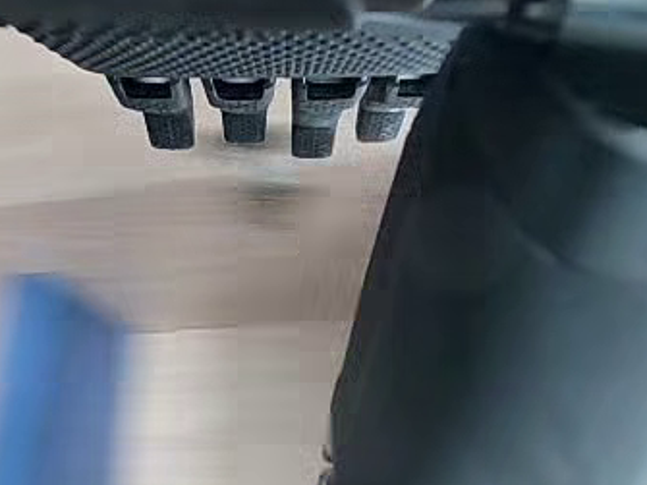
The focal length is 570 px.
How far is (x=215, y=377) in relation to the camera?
1.851 ft

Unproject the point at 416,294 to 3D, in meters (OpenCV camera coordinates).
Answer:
(0.009, 0.005, 0.057)

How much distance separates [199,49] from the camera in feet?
0.239

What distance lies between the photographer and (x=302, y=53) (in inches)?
2.94

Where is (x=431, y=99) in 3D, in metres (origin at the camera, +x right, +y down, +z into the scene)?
(0.010, -0.014, 0.057)

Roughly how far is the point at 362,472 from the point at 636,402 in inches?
1.12

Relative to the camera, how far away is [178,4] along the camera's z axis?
5.0 cm

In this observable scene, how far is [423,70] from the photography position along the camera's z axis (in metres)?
0.078

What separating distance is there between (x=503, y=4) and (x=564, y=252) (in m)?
0.020

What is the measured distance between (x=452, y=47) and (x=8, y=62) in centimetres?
25.5

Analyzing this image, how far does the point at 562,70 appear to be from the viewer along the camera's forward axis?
0.046 meters

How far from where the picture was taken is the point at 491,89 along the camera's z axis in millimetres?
49

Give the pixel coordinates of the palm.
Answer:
(201, 35)

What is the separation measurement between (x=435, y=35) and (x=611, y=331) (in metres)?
0.033

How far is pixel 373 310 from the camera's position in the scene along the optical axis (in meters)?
0.063
